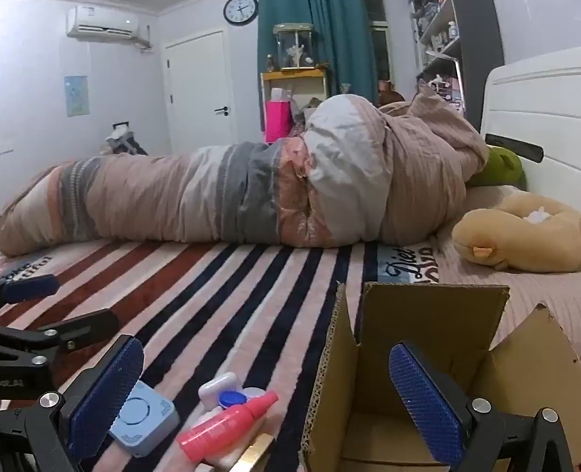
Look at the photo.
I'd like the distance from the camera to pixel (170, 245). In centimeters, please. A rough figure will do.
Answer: approx. 75 cm
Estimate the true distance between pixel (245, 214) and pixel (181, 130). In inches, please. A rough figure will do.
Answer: approx. 127 in
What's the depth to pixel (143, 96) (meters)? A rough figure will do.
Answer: approx. 2.83 m
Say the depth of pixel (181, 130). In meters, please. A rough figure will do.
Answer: approx. 3.34 m
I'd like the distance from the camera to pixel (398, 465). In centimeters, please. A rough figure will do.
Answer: approx. 21 cm
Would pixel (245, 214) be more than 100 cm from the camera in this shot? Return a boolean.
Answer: false
